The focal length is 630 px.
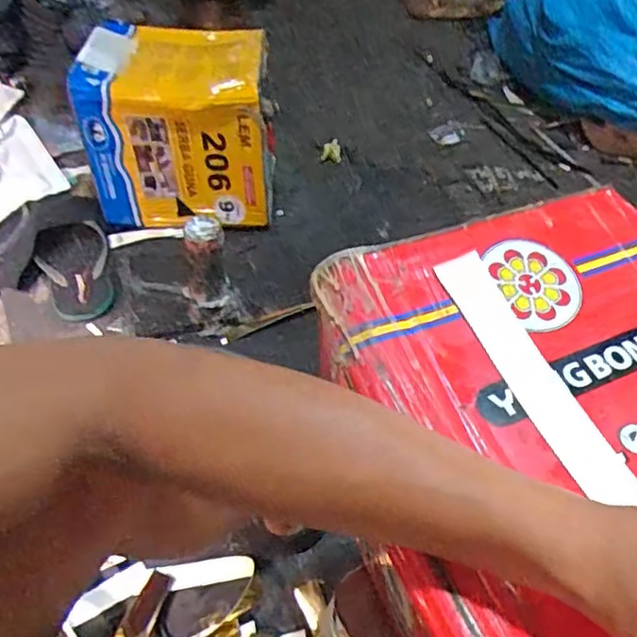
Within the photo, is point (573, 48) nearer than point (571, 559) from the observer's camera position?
No

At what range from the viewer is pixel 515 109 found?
123.5 centimetres

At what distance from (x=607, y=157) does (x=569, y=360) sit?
3.229ft

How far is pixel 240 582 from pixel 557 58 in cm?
105.5

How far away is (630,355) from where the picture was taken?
0.351 meters

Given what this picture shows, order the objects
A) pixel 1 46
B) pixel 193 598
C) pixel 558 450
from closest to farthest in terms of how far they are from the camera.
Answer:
pixel 558 450 → pixel 193 598 → pixel 1 46

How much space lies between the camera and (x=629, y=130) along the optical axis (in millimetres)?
1148

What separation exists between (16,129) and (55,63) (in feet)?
0.491

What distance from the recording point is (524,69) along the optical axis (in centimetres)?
125.6

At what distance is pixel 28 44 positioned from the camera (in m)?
1.277

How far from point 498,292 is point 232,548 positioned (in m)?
0.501

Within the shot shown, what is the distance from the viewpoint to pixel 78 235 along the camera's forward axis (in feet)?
3.219

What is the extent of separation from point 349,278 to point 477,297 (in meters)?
0.077

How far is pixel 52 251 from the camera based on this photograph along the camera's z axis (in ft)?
3.201

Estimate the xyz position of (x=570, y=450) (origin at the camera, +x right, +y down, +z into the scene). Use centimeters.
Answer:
(13.3, 7.0, 31.6)

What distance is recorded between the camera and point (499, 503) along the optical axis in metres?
0.243

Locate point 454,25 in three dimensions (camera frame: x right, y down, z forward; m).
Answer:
(0.334, -0.699, 1.569)

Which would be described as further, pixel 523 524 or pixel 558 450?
pixel 558 450

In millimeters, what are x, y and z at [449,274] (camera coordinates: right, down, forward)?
(81, -26, 383)

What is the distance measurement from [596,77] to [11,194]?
3.352 feet

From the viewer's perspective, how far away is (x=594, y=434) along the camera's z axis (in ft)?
1.055

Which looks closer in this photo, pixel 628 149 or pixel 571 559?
pixel 571 559

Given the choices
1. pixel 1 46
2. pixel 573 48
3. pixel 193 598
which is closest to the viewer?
pixel 193 598
